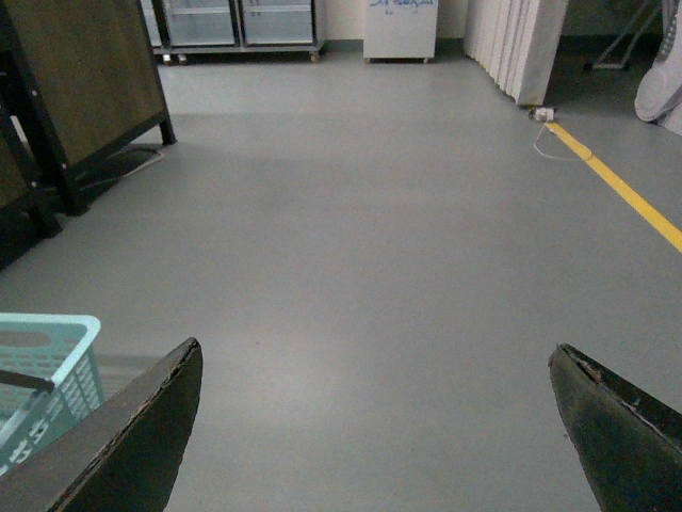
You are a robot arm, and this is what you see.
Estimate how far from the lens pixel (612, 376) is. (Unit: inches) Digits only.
3.3

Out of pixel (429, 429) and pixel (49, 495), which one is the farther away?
pixel (429, 429)

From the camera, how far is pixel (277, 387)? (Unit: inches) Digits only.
30.7

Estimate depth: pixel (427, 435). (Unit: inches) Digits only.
27.2

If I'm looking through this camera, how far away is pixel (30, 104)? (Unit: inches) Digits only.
44.9

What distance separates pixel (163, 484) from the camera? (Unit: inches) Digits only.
3.2

